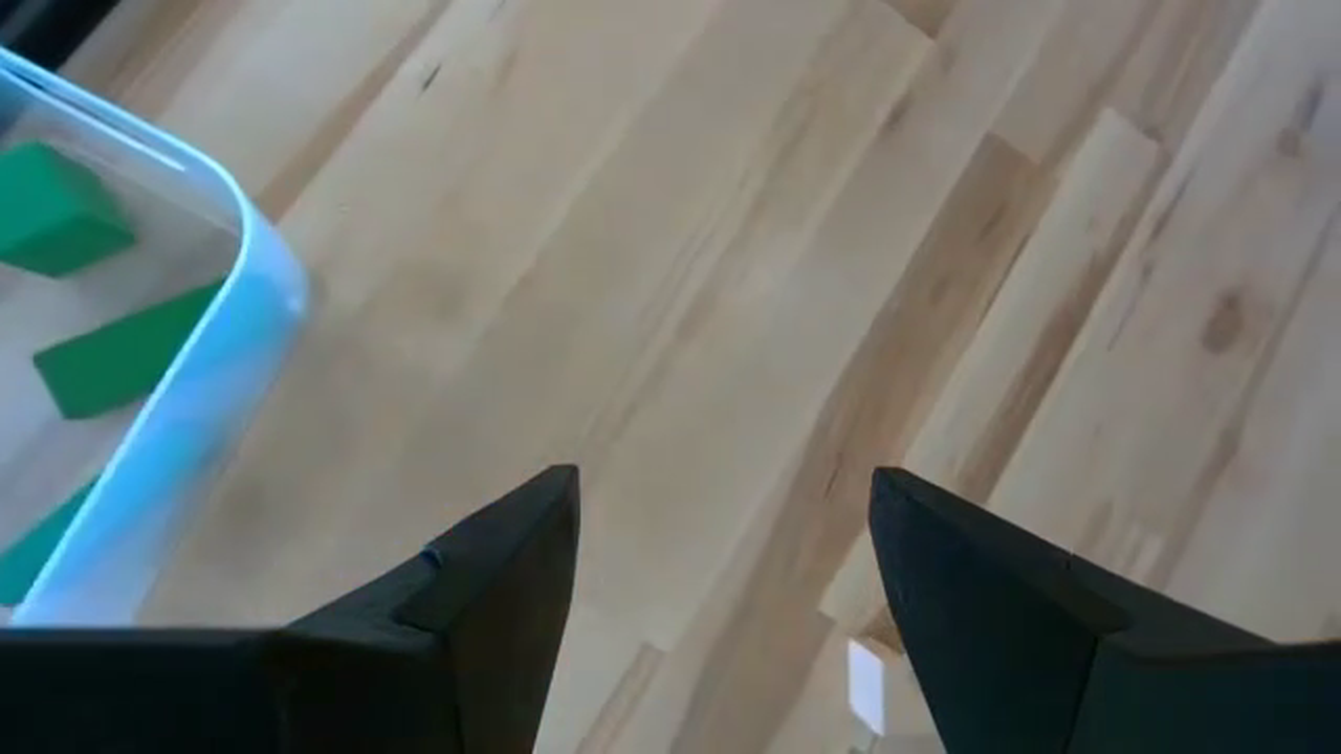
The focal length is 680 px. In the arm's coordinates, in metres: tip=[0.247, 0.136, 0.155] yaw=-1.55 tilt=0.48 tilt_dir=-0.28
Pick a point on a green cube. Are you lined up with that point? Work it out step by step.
Green cube: pixel (63, 220)
Going straight down, the gripper lands at: (637, 473)
Offset right in the picture ≈ -0.195 m
Offset up in the picture ≈ 0.085 m
Picture right, in the arm's axes = (cos(yaw), sin(yaw)) = (cos(-1.55), sin(-1.55)) = (0.021, -1.000)
Picture up, in the arm's axes = (-sin(yaw), cos(yaw)) = (1.000, 0.021)
Move = offset right × picture right + offset up × picture up = -0.195 × (0.021, -1.000) + 0.085 × (1.000, 0.021) = (0.081, 0.197) m
Goal = tip + move = (0.247, 0.136) + (0.081, 0.197) = (0.328, 0.333) m
Distance to move = √(0.081² + 0.197²) = 0.213 m
Lined up (within 0.02 m)? 0.213 ≥ 0.02, so no
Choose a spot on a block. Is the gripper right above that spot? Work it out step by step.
Block: pixel (105, 367)
Going straight down, the gripper lands at: (637, 473)
Offset right in the picture ≈ -0.190 m
Offset up in the picture ≈ 0.039 m
Picture right, in the arm's axes = (cos(yaw), sin(yaw)) = (cos(-1.55), sin(-1.55)) = (0.021, -1.000)
Picture up, in the arm's axes = (-sin(yaw), cos(yaw)) = (1.000, 0.021)
Move = offset right × picture right + offset up × picture up = -0.190 × (0.021, -1.000) + 0.039 × (1.000, 0.021) = (0.035, 0.191) m
Goal = tip + move = (0.247, 0.136) + (0.035, 0.191) = (0.282, 0.327) m
Distance to move = √(0.035² + 0.191²) = 0.194 m
Lined up (within 0.02 m)? 0.194 ≥ 0.02, so no
